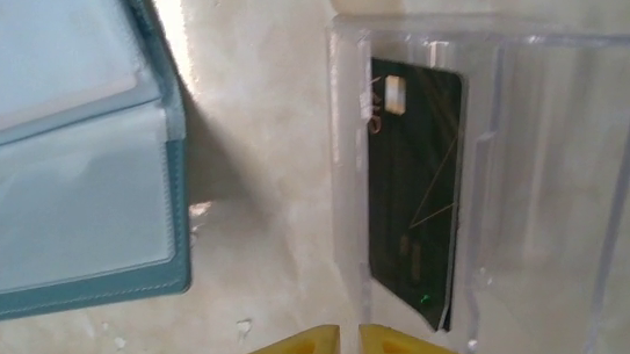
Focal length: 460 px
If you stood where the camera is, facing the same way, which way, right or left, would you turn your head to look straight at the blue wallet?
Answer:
Left
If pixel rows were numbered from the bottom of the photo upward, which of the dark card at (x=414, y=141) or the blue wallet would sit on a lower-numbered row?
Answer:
The blue wallet
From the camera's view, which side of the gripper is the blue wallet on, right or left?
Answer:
Left
